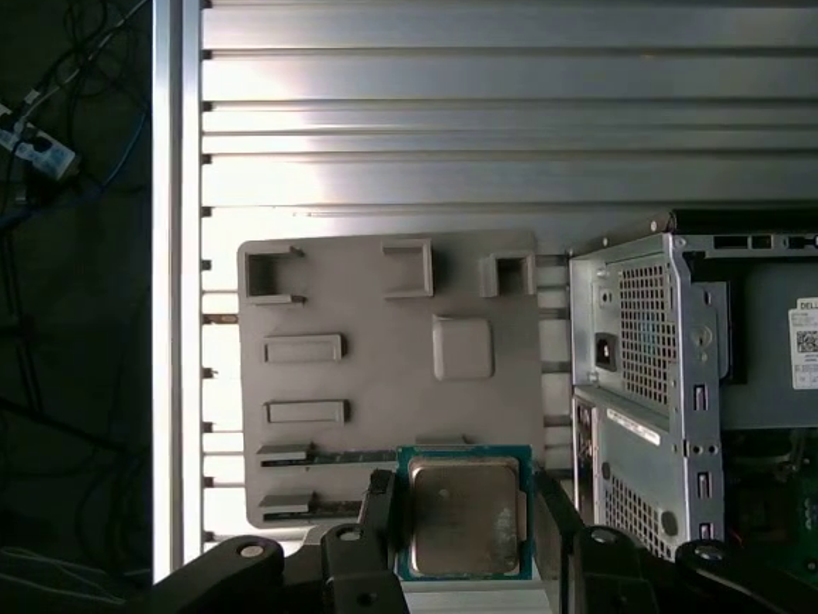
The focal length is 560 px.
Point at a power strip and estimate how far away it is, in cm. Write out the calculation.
Location: (51, 157)
Endpoints: (16, 156), (34, 127)
Size in the image = √((34 - 16)² + (156 - 127)²) = 34 px
Physical size ≈ 7.4 cm
Distance from the camera = focal length · physical size / size in the image = 560 · 7.4 / 34 = 121.9 cm
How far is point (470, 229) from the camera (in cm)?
41.8
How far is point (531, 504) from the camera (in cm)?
15.3
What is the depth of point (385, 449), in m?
0.404
